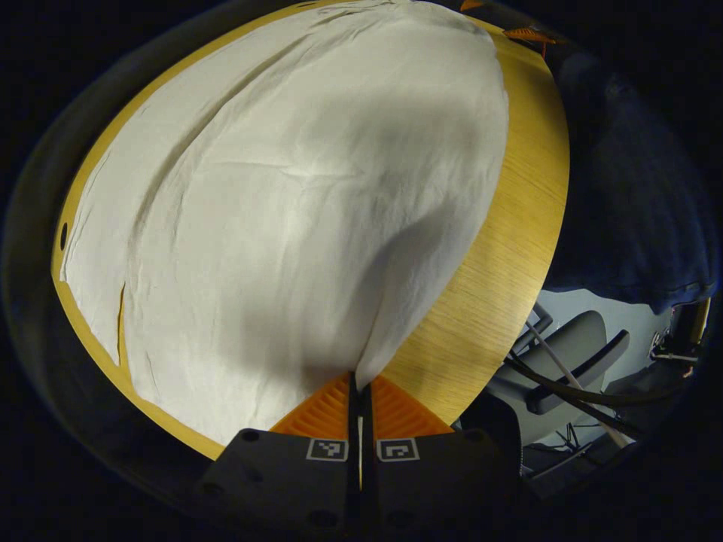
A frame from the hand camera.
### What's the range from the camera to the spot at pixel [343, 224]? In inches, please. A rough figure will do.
roughly 5 in

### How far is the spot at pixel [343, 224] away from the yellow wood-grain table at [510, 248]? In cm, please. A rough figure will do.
roughly 9 cm

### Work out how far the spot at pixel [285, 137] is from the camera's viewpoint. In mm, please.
roughly 118 mm

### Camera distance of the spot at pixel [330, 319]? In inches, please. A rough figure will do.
roughly 5 in

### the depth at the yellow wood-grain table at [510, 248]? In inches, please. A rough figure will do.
roughly 5 in

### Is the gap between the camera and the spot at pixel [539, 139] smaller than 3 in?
nope

